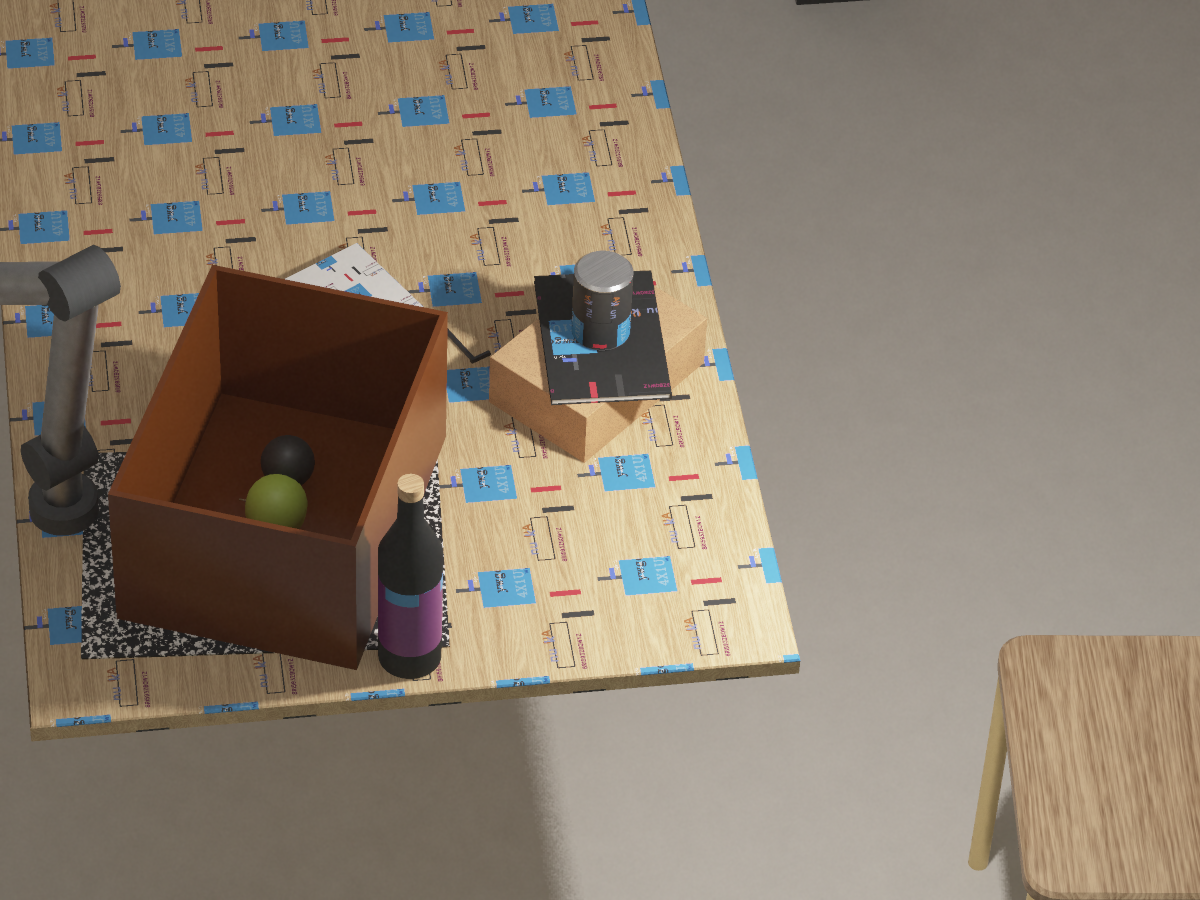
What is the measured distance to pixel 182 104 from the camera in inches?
223.18

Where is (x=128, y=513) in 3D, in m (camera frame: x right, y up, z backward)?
(-0.550, -0.074, -4.884)

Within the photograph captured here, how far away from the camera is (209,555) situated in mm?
4902

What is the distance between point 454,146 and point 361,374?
542mm

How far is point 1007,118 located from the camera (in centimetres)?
695.9

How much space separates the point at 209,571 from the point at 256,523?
0.114m

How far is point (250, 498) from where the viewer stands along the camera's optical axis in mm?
5081

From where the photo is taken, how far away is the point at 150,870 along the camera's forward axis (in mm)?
5817

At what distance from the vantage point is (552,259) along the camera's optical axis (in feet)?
18.003

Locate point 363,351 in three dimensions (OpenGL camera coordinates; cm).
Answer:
(-29.2, 12.2, -517.1)

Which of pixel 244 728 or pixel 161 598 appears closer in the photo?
pixel 161 598

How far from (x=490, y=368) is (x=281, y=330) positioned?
27.2 centimetres

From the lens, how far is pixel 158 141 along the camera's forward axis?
5.616 meters

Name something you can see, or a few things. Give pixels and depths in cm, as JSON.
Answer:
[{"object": "book", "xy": [602, 368], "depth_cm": 522.3}, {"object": "bottle", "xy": [410, 588], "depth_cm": 486.2}]

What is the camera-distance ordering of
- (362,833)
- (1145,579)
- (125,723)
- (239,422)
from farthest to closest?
(1145,579)
(362,833)
(239,422)
(125,723)

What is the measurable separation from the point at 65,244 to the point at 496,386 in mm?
632

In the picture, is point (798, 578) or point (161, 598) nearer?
point (161, 598)

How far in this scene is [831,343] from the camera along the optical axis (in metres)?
6.580
